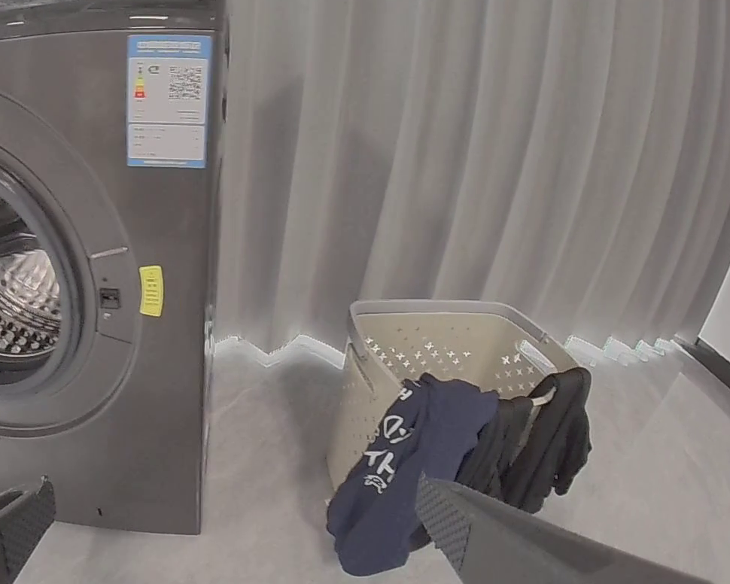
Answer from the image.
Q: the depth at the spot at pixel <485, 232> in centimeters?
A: Roughly 113.3cm
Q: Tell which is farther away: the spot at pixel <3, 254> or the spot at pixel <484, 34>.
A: The spot at pixel <484, 34>
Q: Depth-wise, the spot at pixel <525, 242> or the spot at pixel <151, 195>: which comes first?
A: The spot at pixel <151, 195>
